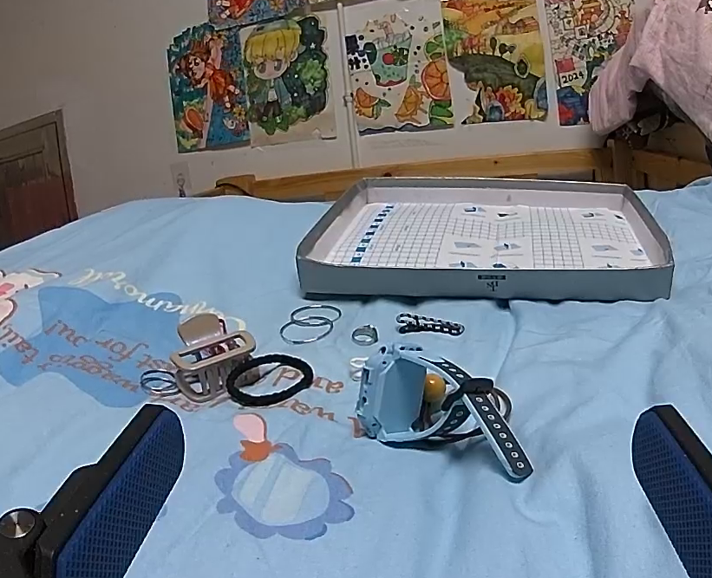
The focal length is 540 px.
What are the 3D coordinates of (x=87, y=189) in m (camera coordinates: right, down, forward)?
(-0.928, -0.327, 1.650)

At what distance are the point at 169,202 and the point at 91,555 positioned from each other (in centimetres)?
69.2

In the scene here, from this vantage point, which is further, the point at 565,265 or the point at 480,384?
the point at 565,265

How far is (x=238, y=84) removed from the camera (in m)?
1.43

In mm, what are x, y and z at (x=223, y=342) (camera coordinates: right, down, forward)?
(-95, 39, 376)

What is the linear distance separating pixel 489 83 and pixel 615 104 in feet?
1.20

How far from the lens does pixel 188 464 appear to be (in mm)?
257

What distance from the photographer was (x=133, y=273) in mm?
509

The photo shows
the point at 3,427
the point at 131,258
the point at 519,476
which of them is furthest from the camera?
the point at 131,258

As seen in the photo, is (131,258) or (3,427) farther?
(131,258)

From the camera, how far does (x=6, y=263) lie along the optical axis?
1.899 ft

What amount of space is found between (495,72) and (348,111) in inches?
16.13

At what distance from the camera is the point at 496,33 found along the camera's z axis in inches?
49.20

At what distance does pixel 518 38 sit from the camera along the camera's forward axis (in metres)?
1.24

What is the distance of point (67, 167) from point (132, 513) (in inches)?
74.53

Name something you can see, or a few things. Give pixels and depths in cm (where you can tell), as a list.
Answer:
- black hair tie (270, 378)
- grey tray (486, 285): 44.8 cm
- blue watch (426, 406): 29.6 cm

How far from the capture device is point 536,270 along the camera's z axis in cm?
43.0

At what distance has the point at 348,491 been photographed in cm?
23.6
